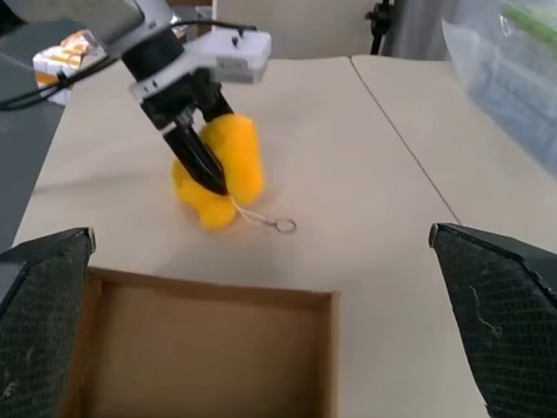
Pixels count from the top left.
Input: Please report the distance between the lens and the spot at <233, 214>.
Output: roughly 42.5 centimetres
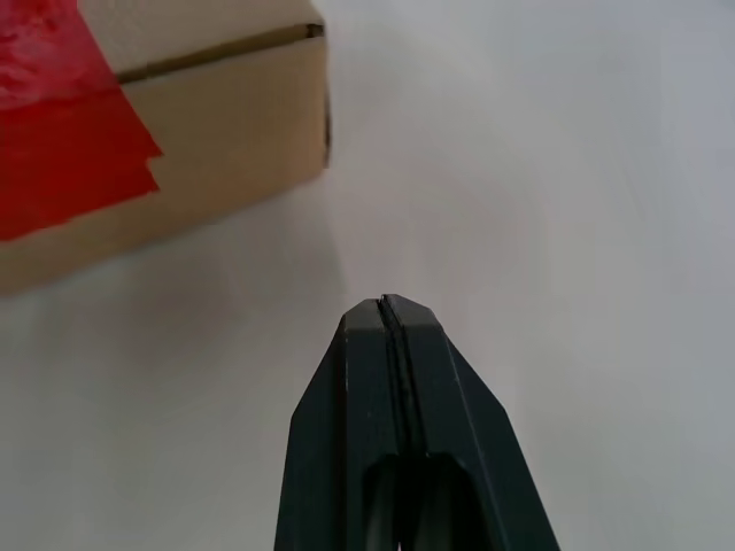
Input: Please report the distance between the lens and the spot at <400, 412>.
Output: roughly 6.3 centimetres
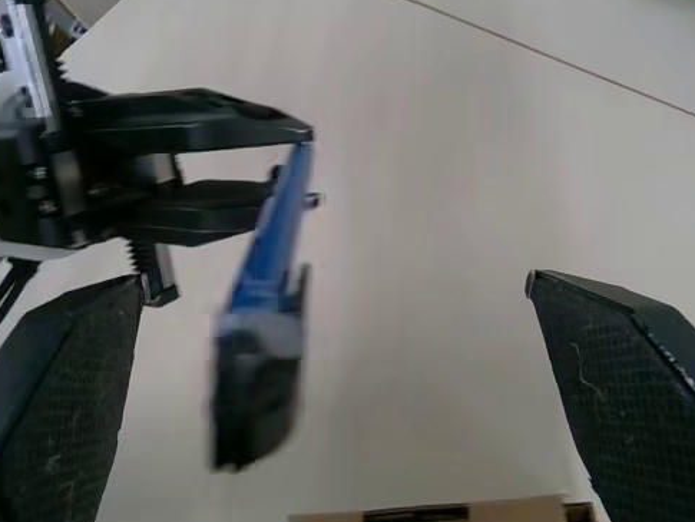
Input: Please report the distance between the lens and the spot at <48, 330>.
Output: roughly 7.0 centimetres
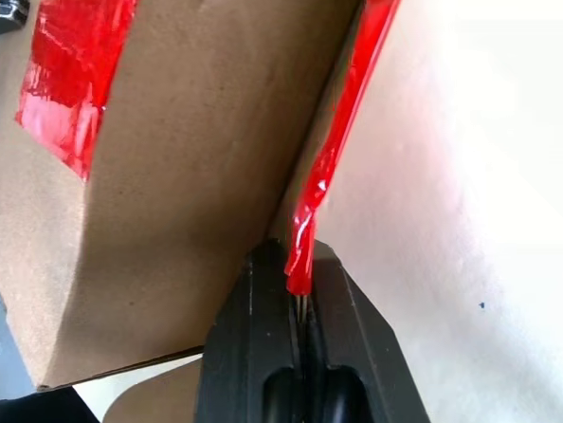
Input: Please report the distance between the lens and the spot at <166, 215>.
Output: roughly 7.5 centimetres
